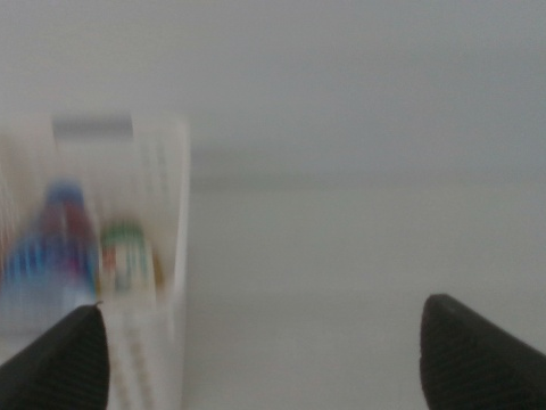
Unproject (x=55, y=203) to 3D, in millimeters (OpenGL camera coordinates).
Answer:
(-208, 2, -485)

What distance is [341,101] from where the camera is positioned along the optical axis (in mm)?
603

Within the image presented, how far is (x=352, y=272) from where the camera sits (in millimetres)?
556

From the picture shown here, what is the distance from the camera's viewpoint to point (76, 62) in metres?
0.540

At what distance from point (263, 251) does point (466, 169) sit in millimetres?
291

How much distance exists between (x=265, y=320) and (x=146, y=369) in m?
0.224

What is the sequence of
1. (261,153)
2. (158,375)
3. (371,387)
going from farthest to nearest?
(261,153) → (371,387) → (158,375)

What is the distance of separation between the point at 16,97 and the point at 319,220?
14.62 inches

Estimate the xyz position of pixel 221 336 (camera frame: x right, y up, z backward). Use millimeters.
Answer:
(-49, -124, -482)

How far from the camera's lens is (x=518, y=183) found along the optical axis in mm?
694

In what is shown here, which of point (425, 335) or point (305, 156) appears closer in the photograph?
point (425, 335)

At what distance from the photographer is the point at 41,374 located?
0.084m

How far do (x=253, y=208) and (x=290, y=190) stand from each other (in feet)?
0.192

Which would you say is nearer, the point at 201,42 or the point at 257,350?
the point at 257,350

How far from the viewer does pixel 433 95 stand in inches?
24.00

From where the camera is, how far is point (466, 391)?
100 mm

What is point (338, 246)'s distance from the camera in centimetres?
59.2

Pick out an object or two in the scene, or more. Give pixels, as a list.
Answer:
- blue-capped bottle (55, 251)
- green label (130, 256)
- basket (173, 205)
